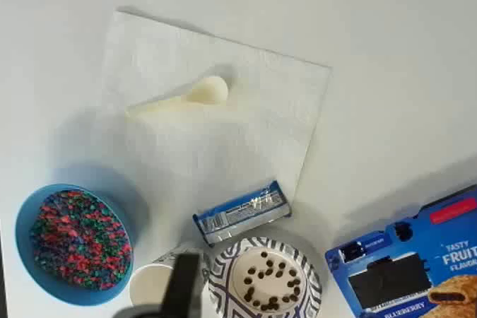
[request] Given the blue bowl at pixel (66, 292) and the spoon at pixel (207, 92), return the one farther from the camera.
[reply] the blue bowl
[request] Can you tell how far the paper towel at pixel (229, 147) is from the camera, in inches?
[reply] 26.1 in
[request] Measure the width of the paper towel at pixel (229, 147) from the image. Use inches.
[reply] 11.1 in
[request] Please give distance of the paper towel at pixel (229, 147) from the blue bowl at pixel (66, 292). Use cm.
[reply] 32.4 cm
